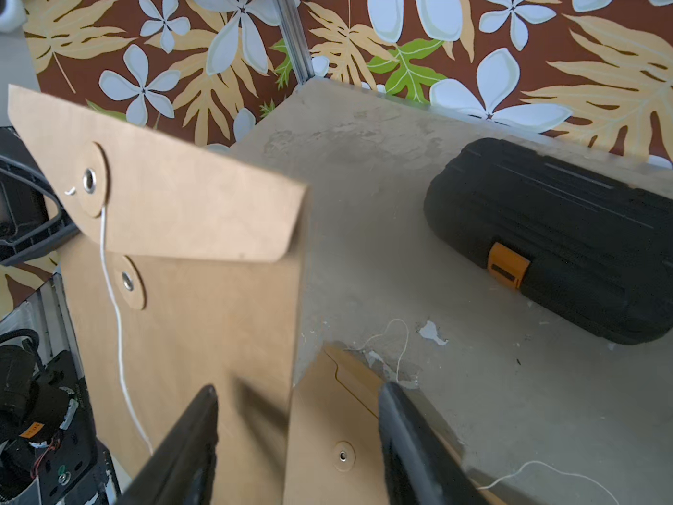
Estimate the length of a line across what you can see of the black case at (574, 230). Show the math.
True span ≈ 15.1 cm
Edge pixels: (547, 308), (595, 173)
Apparent span = sqrt((595 - 547)^2 + (308 - 173)^2) = 143 px
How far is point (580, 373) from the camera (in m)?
0.318
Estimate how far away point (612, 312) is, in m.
0.290
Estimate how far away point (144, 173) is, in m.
0.094
